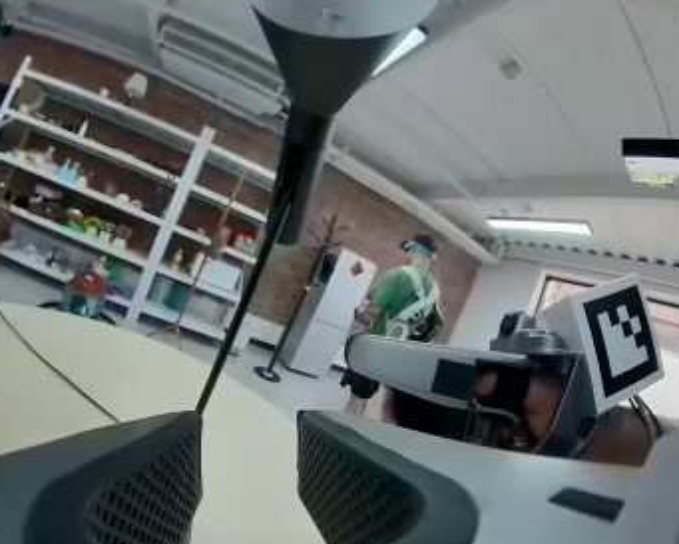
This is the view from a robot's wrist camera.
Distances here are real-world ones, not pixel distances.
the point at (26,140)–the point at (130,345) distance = 11 feet
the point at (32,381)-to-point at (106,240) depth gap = 7 feet
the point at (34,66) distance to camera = 6 feet
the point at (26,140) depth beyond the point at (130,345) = 4 feet
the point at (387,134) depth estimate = 11 feet
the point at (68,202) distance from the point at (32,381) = 10 feet
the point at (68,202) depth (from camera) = 7 feet
